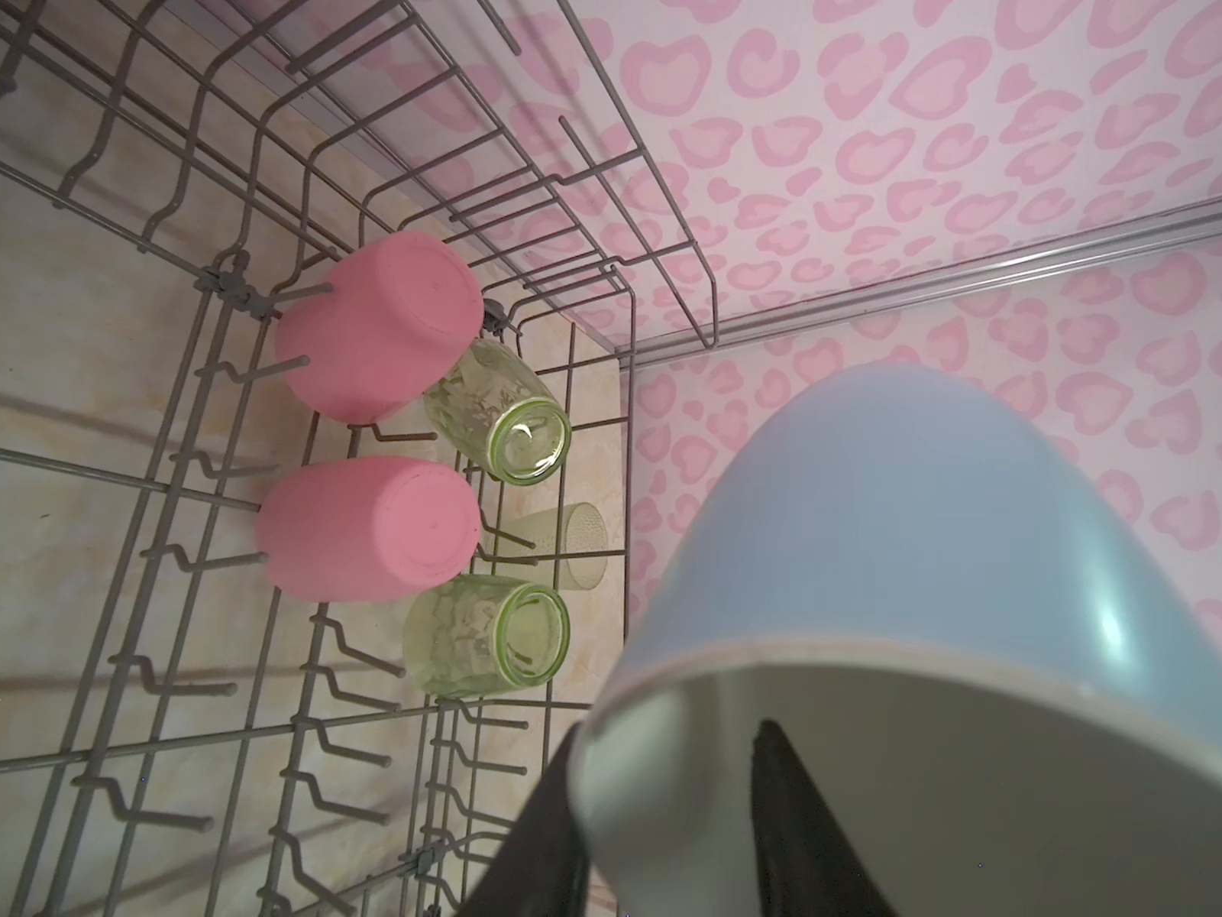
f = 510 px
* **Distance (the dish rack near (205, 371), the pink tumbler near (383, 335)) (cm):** 11
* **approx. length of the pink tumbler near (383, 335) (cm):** 12
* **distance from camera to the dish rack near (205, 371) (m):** 0.27
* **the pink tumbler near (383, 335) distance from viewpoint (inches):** 10
